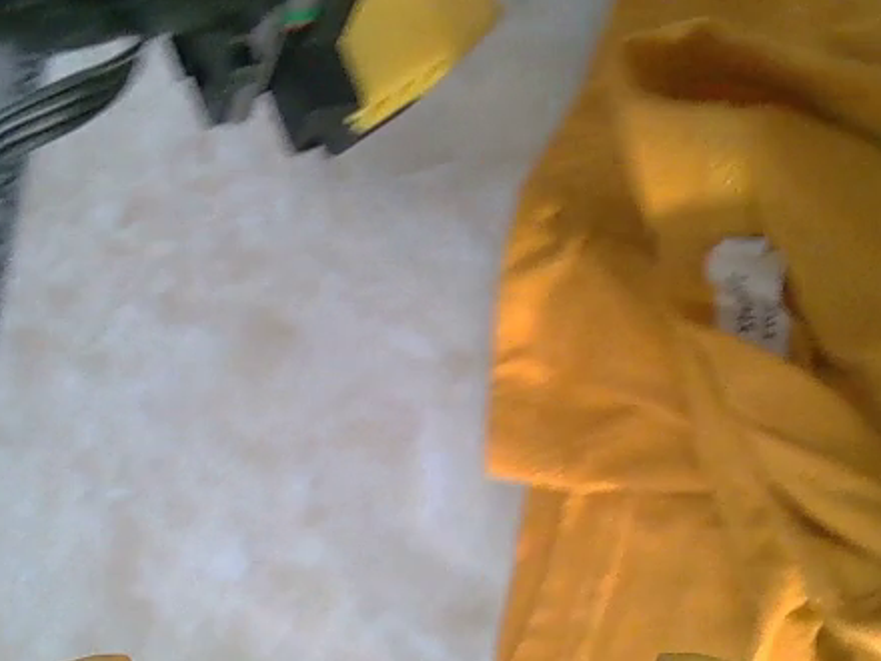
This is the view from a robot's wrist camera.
The estimated length of the white neck label at pixel (751, 295) is 29 mm.
